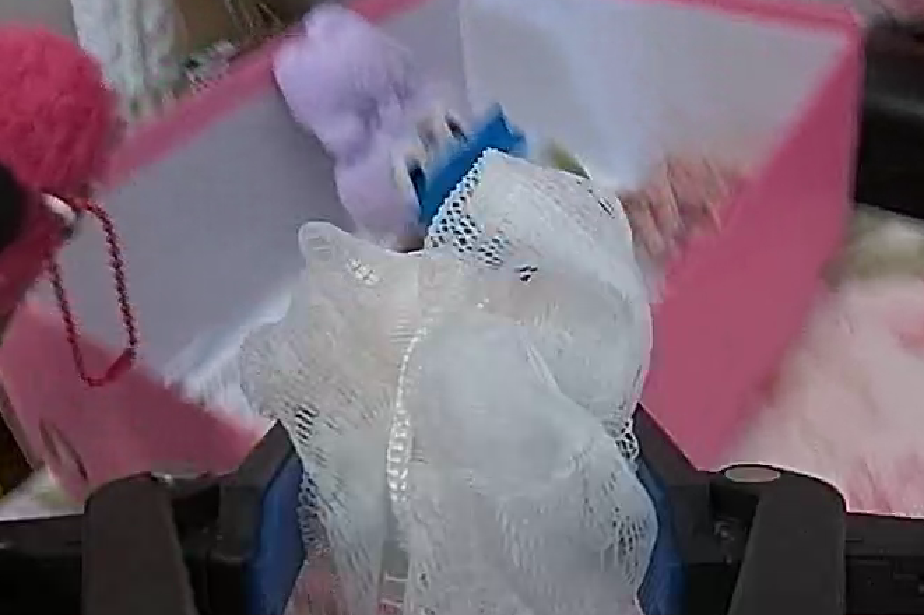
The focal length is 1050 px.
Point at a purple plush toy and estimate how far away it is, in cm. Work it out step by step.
Location: (352, 87)
Edges: (323, 145), (428, 86)
Apparent size = √((428 − 323)² + (145 − 86)²) = 120 px
Actual size ≈ 5.1 cm
Distance from the camera = focal length × actual size / apparent size = 1050 × 5.1 / 120 = 44.6 cm
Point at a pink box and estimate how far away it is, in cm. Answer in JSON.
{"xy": [632, 69], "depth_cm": 46.1}
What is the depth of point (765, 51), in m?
0.417
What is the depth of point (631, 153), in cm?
48.4
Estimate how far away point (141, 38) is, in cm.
108.5
